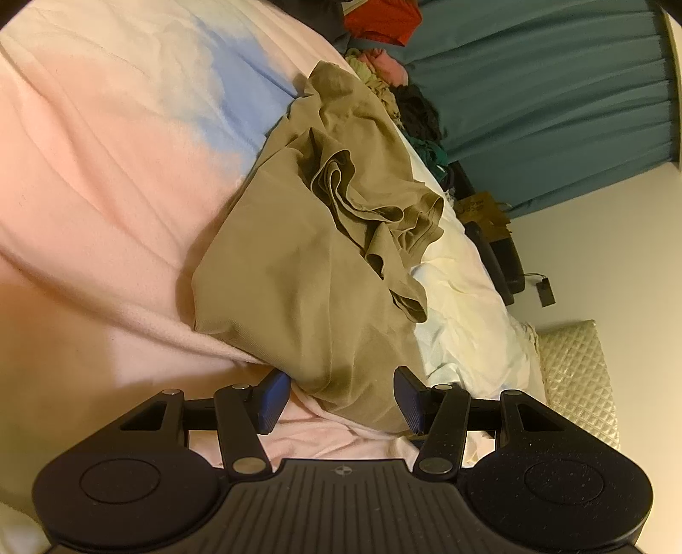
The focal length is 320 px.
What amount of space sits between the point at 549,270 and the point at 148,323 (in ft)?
6.942

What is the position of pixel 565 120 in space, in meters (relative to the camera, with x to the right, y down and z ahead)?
(1.315, -1.055, 1.320)

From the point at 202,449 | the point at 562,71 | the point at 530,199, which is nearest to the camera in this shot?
the point at 202,449

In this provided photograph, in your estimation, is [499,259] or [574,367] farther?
[499,259]

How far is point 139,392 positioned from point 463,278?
625mm

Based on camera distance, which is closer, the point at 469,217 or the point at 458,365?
the point at 458,365

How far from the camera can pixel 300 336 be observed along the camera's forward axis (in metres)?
0.148

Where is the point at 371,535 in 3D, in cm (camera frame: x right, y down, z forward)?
(0.5, 4.1, 4.3)

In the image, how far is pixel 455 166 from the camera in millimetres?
1704

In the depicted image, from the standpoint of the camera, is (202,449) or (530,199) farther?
(530,199)

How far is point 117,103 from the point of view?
0.130 m

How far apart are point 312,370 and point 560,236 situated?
220.7cm

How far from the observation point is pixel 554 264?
1698 mm

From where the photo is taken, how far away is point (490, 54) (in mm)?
1105

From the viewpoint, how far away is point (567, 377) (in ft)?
4.147

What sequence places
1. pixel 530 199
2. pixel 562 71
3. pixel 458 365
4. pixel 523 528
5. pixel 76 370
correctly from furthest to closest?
pixel 530 199, pixel 562 71, pixel 458 365, pixel 76 370, pixel 523 528

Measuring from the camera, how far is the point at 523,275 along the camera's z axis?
1731 millimetres

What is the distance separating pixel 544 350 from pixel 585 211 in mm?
1106

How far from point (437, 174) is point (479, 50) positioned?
77.3 cm

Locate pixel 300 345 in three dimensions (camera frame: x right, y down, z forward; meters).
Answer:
(-0.021, 0.022, 0.147)

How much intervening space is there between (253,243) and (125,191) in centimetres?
7.7

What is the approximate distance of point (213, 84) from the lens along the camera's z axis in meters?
0.202

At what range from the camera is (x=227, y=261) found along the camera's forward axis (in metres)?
0.144
